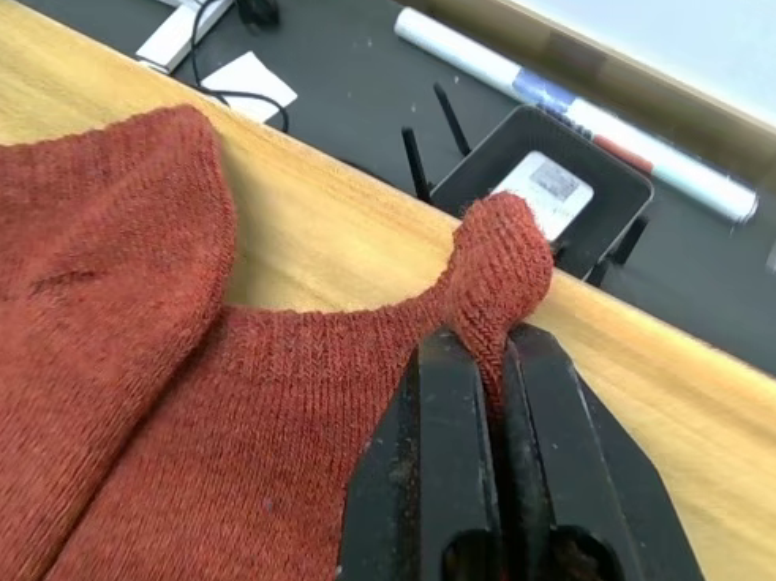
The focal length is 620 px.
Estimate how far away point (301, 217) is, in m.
0.12
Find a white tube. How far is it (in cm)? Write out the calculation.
Location: (664, 161)
Edges: (399, 15), (754, 212)
Span in pixels = √((754 − 399)² + (212 − 15)²) = 406 px
Physical span ≈ 62.0 cm
Depth = focal length × physical span / span in pixels = 620 × 62.0 / 406 = 94.7 cm
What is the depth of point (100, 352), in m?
0.10
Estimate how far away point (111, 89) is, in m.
0.14
